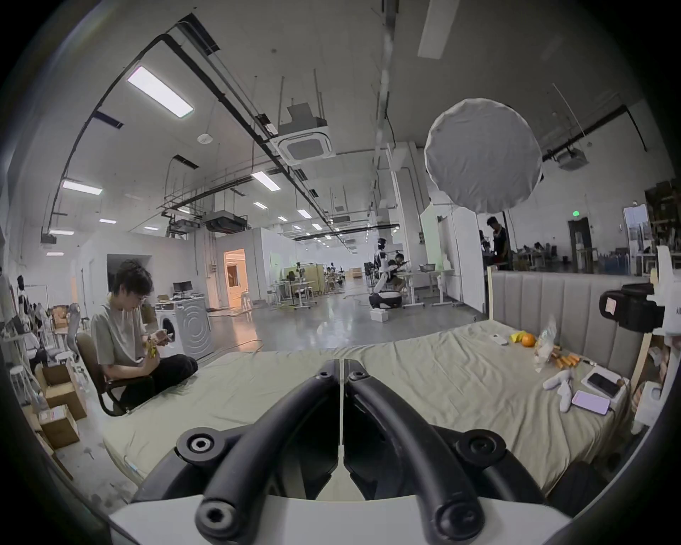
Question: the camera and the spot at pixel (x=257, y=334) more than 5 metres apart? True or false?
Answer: false

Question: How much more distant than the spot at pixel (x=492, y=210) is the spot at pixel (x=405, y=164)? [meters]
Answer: The difference in camera distance, the spot at pixel (x=405, y=164) minus the spot at pixel (x=492, y=210), is 4.76 metres.

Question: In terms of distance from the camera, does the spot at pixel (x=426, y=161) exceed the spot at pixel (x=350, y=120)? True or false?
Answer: false

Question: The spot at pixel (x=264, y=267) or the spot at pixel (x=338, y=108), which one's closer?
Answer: Measured from the camera, the closer of the spot at pixel (x=338, y=108) and the spot at pixel (x=264, y=267) is the spot at pixel (x=338, y=108).

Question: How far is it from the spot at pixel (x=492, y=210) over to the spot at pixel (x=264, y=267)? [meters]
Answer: The distance from the spot at pixel (x=492, y=210) to the spot at pixel (x=264, y=267) is 7.06 metres.

